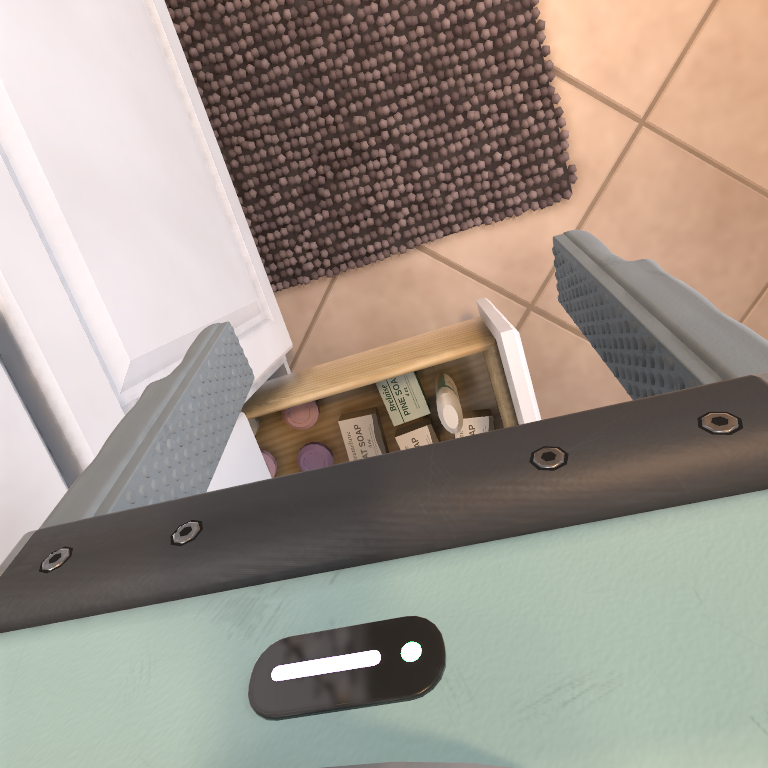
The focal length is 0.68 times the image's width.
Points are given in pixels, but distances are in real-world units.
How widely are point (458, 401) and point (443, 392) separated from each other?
0.027m

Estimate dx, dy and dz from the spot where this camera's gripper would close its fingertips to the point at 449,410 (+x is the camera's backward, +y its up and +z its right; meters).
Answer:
(-0.499, -0.059, 0.081)

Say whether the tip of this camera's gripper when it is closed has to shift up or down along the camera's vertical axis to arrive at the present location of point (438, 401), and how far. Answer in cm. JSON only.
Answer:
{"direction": "down", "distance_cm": 4.8}

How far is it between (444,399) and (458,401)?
27mm

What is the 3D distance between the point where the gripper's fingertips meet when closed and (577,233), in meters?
0.064

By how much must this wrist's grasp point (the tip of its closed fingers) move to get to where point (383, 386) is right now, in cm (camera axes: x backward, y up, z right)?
(-58.7, -2.9, -0.4)

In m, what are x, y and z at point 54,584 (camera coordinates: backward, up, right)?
(-0.073, -0.027, -0.045)

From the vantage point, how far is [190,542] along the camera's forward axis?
7.3cm

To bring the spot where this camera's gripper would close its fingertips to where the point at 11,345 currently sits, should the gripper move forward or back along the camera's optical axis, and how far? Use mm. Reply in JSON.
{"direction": "forward", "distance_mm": 123}

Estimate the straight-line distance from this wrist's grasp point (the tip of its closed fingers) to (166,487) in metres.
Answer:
0.094

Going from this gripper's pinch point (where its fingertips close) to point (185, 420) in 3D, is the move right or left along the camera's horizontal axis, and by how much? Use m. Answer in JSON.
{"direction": "left", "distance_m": 0.056}

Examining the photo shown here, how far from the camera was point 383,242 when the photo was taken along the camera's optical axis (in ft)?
2.783

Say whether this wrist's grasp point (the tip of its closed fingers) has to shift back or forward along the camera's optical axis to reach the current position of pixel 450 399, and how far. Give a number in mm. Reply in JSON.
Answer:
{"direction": "forward", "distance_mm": 501}

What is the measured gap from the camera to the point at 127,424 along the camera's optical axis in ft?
0.442

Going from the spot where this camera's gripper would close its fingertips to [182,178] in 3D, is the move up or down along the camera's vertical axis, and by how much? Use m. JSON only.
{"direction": "up", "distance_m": 0.201}

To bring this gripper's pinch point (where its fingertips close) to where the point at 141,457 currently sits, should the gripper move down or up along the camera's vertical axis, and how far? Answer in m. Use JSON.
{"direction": "down", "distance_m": 0.041}

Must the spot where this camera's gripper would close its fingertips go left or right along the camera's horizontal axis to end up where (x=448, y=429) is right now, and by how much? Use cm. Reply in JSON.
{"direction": "right", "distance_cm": 8.1}

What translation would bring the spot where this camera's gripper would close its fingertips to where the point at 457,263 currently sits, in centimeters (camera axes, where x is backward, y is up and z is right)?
(-67.6, 16.9, 11.5)

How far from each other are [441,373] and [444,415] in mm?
112

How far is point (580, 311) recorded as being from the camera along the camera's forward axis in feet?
0.516
